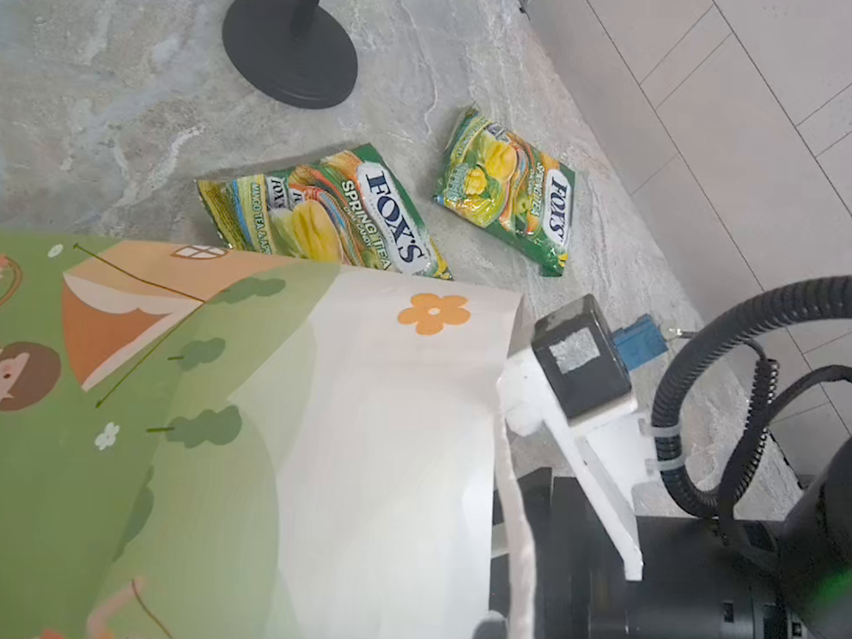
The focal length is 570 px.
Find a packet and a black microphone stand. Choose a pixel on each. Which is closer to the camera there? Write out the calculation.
Packet: at (329, 209), depth ≈ 44.9 cm
Black microphone stand: at (289, 44), depth ≈ 49.6 cm
Comparison: 44.9 < 49.6
Closer to the camera: packet
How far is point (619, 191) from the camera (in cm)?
68.1
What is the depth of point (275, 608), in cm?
14.3
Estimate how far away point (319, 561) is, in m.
0.15
